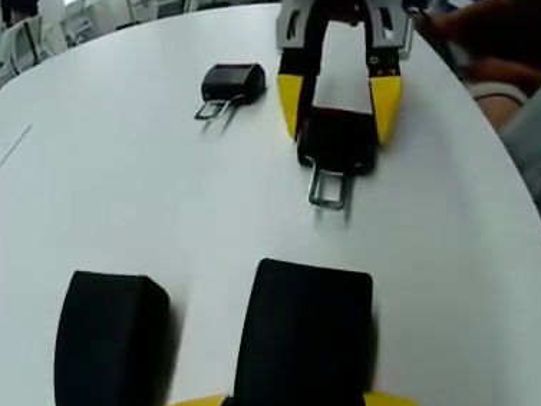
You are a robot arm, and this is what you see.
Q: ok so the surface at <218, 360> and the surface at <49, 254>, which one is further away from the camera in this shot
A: the surface at <49, 254>
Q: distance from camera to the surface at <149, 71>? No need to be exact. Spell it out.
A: thirty-five centimetres
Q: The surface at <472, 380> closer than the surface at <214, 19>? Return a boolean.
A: true
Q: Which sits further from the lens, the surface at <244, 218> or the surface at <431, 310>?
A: the surface at <244, 218>
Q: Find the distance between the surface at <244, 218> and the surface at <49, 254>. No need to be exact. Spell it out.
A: fifteen centimetres
